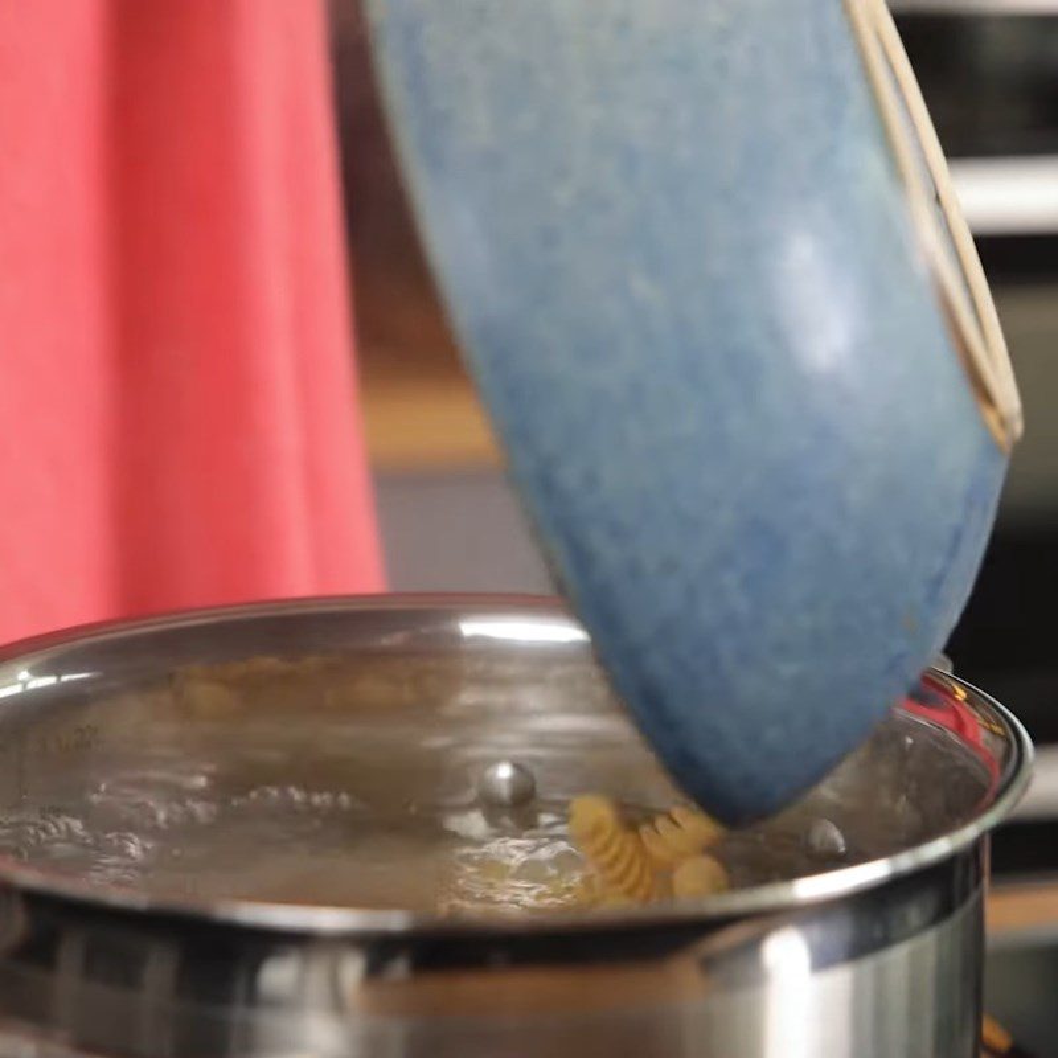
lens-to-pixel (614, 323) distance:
53.4 cm
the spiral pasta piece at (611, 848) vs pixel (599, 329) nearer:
pixel (599, 329)
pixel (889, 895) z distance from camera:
56.0 cm
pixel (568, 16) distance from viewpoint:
54.0 cm
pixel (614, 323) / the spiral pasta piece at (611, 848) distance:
17.3 cm
